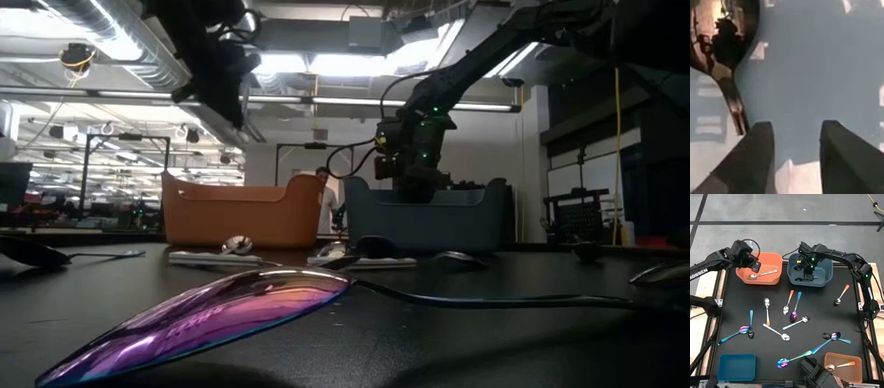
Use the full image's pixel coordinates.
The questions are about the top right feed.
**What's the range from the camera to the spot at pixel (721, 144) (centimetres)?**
14 cm

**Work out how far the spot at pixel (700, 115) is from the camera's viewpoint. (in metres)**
0.14 m

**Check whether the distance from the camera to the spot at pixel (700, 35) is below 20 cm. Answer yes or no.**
Yes

